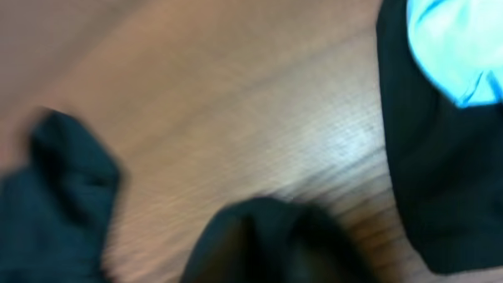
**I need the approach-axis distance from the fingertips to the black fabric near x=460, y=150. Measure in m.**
About 0.068 metres along the axis.

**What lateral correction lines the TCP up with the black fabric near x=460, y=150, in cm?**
Something like 11.5 centimetres right.

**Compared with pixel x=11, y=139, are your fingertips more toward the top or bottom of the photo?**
The fingertips are nearer the bottom of the photo than pixel x=11, y=139.

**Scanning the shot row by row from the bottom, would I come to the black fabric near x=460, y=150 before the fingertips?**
No.

